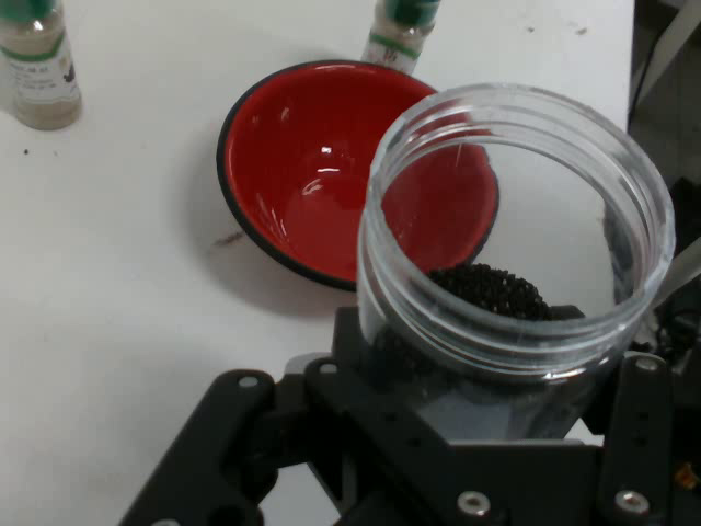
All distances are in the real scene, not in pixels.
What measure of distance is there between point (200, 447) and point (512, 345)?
0.206 feet

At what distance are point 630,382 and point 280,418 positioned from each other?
0.231 ft

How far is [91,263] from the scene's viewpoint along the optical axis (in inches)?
14.37

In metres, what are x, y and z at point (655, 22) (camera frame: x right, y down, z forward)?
(0.614, -0.485, 1.351)

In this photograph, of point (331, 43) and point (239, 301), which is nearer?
point (239, 301)

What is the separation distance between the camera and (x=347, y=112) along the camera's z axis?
0.412 meters

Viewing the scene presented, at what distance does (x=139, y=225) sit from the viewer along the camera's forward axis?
0.383m

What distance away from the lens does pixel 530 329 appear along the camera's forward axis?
0.130 m

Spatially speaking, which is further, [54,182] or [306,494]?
[54,182]

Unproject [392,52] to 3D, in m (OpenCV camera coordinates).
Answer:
(0.025, -0.130, 0.411)

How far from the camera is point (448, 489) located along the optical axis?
96mm

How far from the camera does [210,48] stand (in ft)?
1.516

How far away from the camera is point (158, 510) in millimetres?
99

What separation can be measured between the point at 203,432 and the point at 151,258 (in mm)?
269

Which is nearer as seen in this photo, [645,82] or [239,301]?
[239,301]

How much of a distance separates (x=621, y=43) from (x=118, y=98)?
402 millimetres

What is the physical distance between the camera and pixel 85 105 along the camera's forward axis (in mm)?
416
